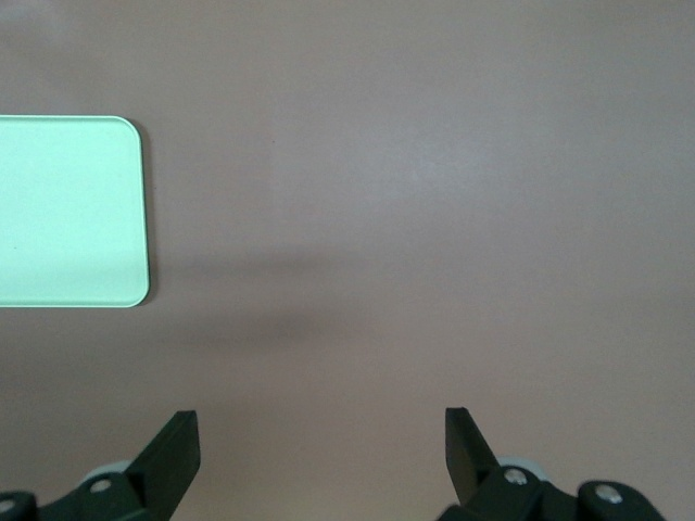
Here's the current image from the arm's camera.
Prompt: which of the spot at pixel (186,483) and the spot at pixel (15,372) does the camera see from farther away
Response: I'd go with the spot at pixel (15,372).

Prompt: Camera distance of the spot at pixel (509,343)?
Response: I'd estimate 24.2 inches.

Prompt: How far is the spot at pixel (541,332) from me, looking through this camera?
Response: That's 24.1 inches.

